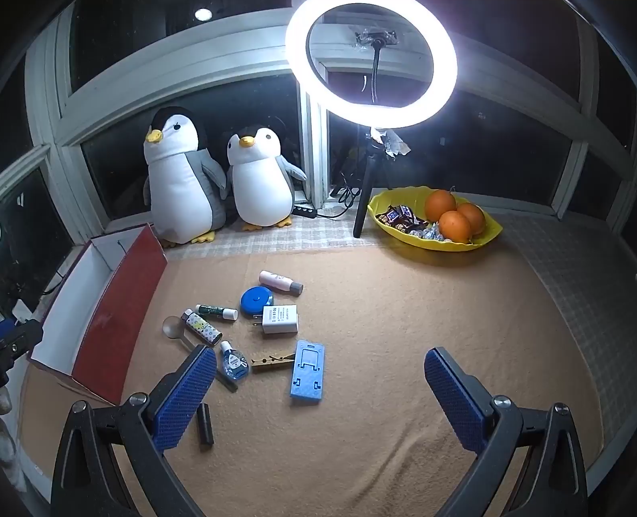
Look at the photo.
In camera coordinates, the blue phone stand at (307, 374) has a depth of 27.3 centimeters.
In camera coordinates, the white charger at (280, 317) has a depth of 32.3 centimeters.
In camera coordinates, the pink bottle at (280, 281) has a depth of 38.1 centimeters.
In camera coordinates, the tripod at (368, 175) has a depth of 44.5 centimeters.
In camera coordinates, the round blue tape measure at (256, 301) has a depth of 35.8 centimeters.
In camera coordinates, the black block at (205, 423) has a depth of 22.0 centimeters.
